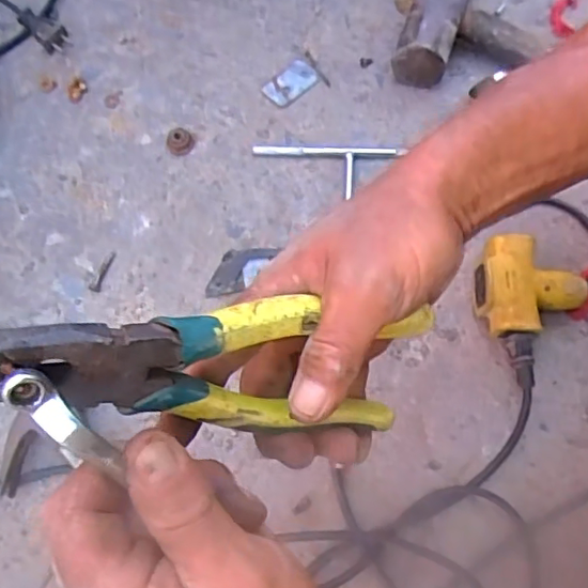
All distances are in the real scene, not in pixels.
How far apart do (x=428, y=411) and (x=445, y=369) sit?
0.125ft

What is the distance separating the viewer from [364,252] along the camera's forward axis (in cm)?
24.4

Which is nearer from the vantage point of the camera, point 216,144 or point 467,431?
point 467,431

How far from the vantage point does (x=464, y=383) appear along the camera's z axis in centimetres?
52.6

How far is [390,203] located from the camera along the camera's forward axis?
0.849 ft

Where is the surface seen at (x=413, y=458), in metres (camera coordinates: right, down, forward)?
(0.097, 0.134, 0.509)

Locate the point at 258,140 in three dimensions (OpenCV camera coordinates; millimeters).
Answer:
(-35, -149, 606)

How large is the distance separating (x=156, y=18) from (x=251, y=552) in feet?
1.963

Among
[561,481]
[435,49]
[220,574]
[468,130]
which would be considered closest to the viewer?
[220,574]

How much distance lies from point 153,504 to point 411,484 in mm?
334

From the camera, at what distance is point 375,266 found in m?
0.244

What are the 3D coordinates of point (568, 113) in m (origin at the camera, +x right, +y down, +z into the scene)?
(0.126, -0.083, 0.285)

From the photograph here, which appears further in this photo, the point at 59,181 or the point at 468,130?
the point at 59,181

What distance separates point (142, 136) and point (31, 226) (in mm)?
135

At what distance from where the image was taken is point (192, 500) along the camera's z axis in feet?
0.694

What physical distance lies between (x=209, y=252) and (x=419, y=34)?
0.280 metres

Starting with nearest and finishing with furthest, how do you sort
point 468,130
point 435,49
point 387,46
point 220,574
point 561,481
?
point 220,574, point 468,130, point 561,481, point 435,49, point 387,46

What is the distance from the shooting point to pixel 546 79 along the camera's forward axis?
0.945 ft

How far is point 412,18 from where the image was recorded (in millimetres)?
584

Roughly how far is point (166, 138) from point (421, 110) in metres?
0.252

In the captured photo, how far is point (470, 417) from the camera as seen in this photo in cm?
52.0

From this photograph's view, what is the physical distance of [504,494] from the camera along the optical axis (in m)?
0.496

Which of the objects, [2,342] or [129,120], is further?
[129,120]
